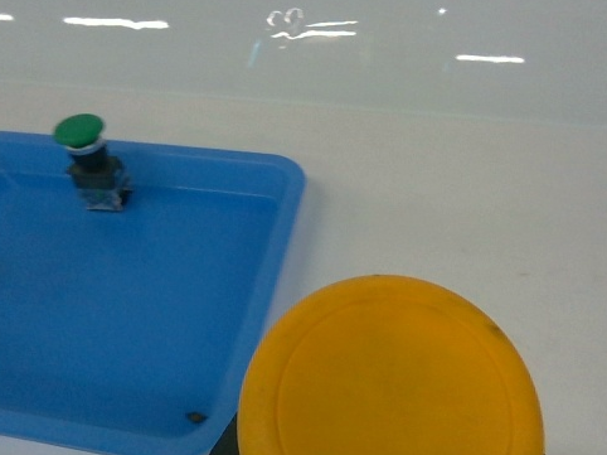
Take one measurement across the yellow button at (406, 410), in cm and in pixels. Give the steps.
Actual size ≈ 3.9 cm
Edges: (238, 410), (540, 410)
Size in pixels = 540 - 238 = 302 px
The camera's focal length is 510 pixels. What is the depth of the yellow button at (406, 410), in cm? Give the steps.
Distance from the camera = focal length * actual size / size in pixels = 510 * 3.9 / 302 = 6.6 cm
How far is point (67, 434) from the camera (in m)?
0.27
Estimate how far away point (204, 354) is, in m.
0.33
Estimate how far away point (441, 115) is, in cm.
52.5
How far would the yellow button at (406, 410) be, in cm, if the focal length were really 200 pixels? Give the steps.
Distance from the camera = focal length * actual size / size in pixels = 200 * 3.9 / 302 = 2.6 cm
